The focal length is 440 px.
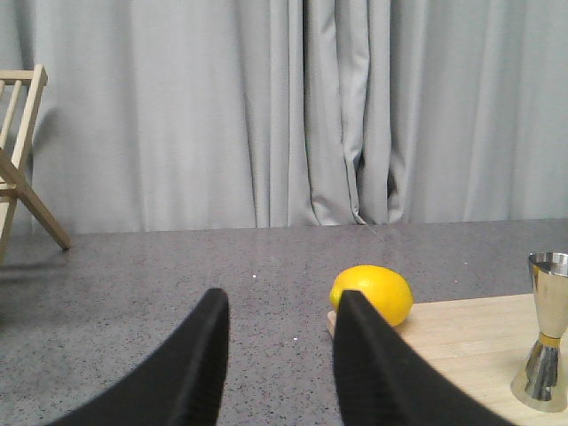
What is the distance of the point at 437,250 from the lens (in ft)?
2.31

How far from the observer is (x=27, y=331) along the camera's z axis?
46.5cm

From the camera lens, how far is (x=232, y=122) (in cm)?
73.9

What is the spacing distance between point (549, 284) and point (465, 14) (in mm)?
589

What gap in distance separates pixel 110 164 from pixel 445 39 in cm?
61.1

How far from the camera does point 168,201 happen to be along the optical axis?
771 mm

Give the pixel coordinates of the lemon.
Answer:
(374,295)

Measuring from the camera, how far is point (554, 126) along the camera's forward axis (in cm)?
83.5

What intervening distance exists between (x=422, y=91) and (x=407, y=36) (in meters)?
0.10

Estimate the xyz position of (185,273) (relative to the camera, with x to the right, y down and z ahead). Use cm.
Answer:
(-13.7, 10.9, 60.5)

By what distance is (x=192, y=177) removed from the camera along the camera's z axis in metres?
0.76

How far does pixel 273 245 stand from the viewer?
2.329ft

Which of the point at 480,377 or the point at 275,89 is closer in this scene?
the point at 480,377

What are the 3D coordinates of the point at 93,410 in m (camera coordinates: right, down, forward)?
(-0.028, 0.031, 0.064)

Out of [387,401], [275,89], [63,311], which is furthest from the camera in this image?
[275,89]

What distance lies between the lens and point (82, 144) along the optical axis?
70.6 centimetres

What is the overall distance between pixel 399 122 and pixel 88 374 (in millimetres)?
617

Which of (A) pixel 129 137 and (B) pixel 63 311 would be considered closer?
(B) pixel 63 311
